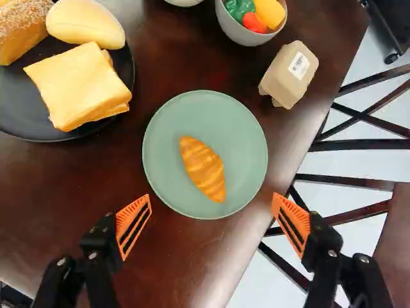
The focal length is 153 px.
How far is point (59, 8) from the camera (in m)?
0.205
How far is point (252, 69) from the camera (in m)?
0.368
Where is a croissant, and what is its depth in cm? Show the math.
Pixel: (203, 169)
Endpoints: (196, 139), (213, 200)
Size in pixels = √((213 - 196)² + (200 - 139)²) = 63 px
Actual size ≈ 11.9 cm
Depth = focal length × actual size / size in pixels = 153 × 11.9 / 63 = 28.9 cm
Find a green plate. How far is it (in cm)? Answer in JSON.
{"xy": [242, 143], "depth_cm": 33.2}
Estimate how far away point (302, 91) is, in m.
0.324
